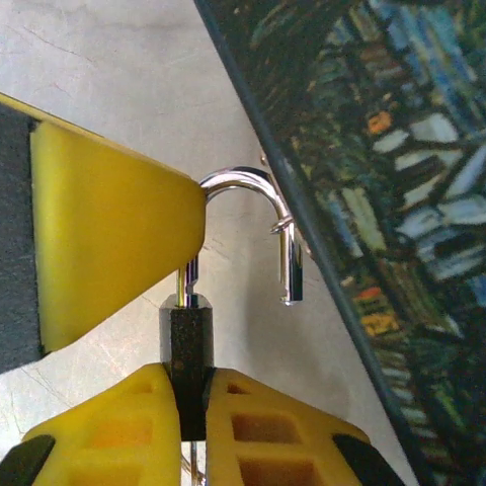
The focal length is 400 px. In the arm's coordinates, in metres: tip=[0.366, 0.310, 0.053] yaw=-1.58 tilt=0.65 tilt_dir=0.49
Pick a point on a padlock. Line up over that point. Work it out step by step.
Padlock: pixel (187, 334)
Going straight down, the gripper lands at: (232, 363)
Error right in the image ≈ 0.002 m
Error up in the image ≈ 0.015 m
Image right, in the arm's axes = (cos(yaw), sin(yaw)) = (cos(-1.58), sin(-1.58)) = (-0.009, -1.000)
Image up, in the arm's axes = (-sin(yaw), cos(yaw)) = (1.000, -0.009)
Move = error right × image right + error up × image up = 0.002 × (-0.009, -1.000) + 0.015 × (1.000, -0.009) = (0.015, -0.002) m
Goal = tip + move = (0.366, 0.310) + (0.015, -0.002) = (0.381, 0.308) m
Length of the move = √(0.015² + (-0.002)²) = 0.015 m
Already lined up (within 0.02 m)? 0.015 < 0.02, so yes
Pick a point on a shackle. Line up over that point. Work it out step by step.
Shackle: pixel (247, 182)
Going straight down, the gripper lands at: (232, 363)
Error right in the image ≈ 0.017 m
Error up in the image ≈ 0.046 m
Image right, in the arm's axes = (cos(yaw), sin(yaw)) = (cos(-1.58), sin(-1.58)) = (-0.009, -1.000)
Image up, in the arm's axes = (-sin(yaw), cos(yaw)) = (1.000, -0.009)
Move = error right × image right + error up × image up = 0.017 × (-0.009, -1.000) + 0.046 × (1.000, -0.009) = (0.046, -0.017) m
Goal = tip + move = (0.366, 0.310) + (0.046, -0.017) = (0.412, 0.293) m
Length of the move = √(0.046² + (-0.017)²) = 0.049 m
Already lined up (within 0.02 m)? 0.049 ≥ 0.02, so no
